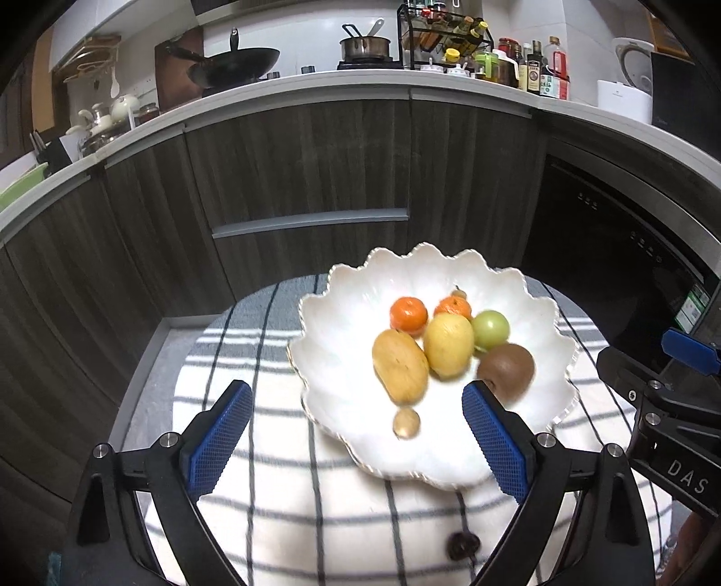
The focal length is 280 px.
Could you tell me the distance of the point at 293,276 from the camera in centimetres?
85.7

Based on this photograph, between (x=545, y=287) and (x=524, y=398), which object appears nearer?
(x=524, y=398)

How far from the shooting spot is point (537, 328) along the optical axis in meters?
0.26

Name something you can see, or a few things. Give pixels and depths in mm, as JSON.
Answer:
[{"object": "white scalloped ceramic dish", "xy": [341, 324], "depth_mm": 305}, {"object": "rounded yellow lemon-like fruit", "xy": [447, 345], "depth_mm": 246}, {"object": "brown fuzzy kiwi", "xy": [504, 368], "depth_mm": 221}, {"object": "small tan round fruit", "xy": [405, 422], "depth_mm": 219}, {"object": "elongated yellow-orange mango", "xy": [400, 366], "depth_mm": 249}, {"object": "round green fruit", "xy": [490, 327], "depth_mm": 263}]

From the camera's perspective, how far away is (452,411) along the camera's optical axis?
0.799 feet

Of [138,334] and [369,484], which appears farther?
[138,334]

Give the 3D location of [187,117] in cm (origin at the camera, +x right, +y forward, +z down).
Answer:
(-42.8, 47.8, -47.6)

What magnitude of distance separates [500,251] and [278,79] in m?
0.82

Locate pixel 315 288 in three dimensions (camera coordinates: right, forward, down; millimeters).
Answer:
(-62, 406, -26)

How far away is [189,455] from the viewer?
0.06 m

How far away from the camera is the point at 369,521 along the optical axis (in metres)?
0.18

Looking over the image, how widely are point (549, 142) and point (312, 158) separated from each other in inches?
25.55

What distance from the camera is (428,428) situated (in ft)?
0.76

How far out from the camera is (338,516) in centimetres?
18.0

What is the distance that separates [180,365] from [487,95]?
1.32 meters

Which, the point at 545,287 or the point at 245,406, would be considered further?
the point at 545,287

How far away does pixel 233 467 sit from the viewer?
0.686 ft

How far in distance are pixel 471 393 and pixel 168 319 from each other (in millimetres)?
1197
